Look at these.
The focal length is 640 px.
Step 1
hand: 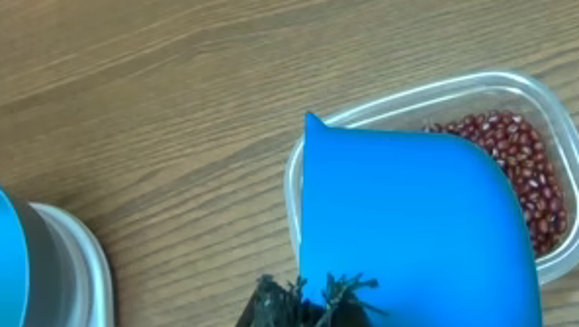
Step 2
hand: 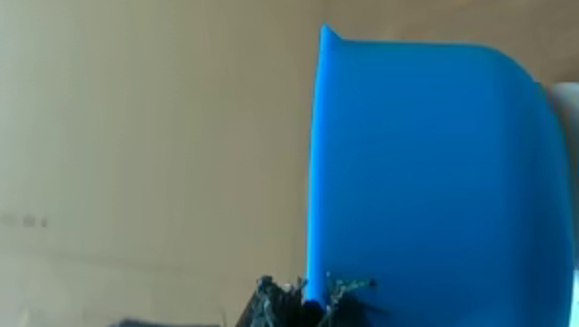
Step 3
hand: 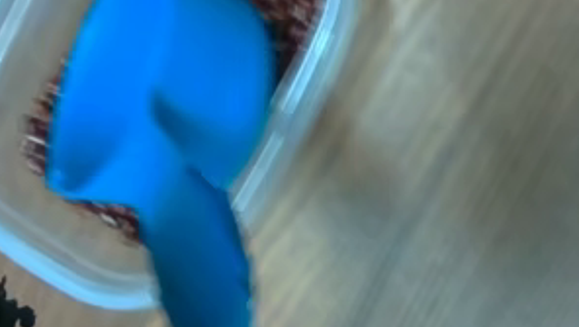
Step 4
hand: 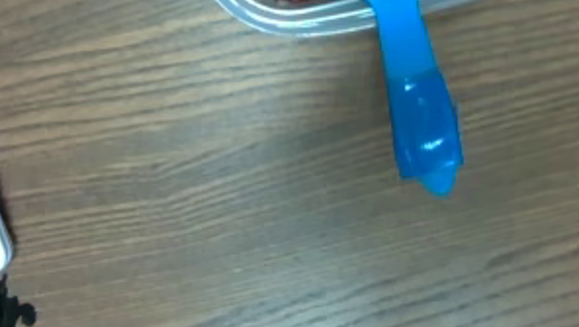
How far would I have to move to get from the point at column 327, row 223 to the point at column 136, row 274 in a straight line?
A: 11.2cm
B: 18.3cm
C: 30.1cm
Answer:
A: 11.2cm
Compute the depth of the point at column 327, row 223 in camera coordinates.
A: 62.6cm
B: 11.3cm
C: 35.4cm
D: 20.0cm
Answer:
C: 35.4cm
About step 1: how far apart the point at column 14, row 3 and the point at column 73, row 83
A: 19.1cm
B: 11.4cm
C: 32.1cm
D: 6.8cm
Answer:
B: 11.4cm
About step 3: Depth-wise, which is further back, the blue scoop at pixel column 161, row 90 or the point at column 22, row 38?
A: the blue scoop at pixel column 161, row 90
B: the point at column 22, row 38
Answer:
B: the point at column 22, row 38
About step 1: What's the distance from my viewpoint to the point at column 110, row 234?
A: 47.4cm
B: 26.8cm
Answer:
A: 47.4cm
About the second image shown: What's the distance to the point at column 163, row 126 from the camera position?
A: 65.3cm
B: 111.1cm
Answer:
B: 111.1cm
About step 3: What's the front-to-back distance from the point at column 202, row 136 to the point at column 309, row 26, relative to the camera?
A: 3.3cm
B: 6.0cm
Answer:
A: 3.3cm
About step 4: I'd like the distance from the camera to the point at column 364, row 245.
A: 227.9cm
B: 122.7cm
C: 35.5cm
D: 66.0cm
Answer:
C: 35.5cm
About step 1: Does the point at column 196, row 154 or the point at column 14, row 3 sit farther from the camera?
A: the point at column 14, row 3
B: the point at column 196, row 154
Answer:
A: the point at column 14, row 3
